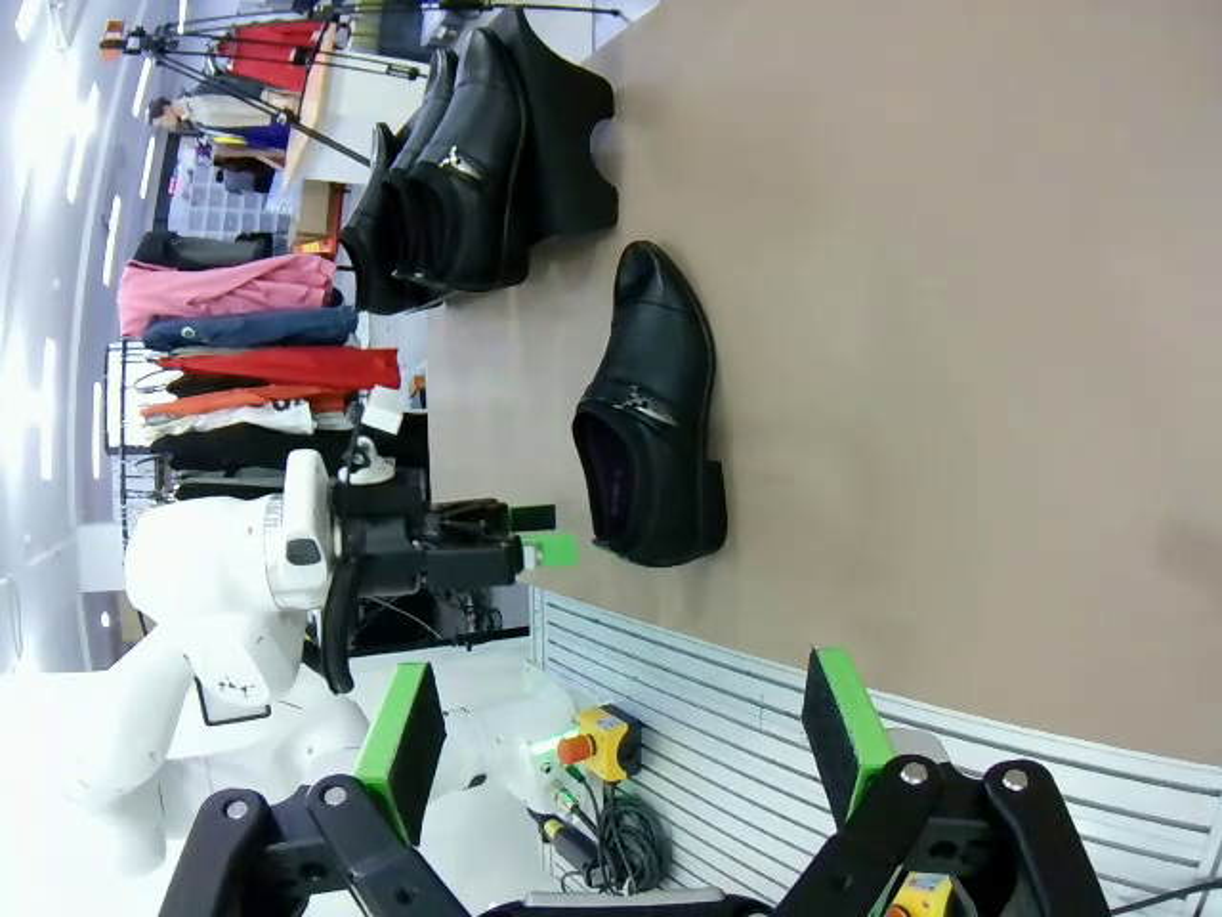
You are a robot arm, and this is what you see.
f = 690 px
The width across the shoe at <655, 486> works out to 0.103m.
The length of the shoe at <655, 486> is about 0.264m.
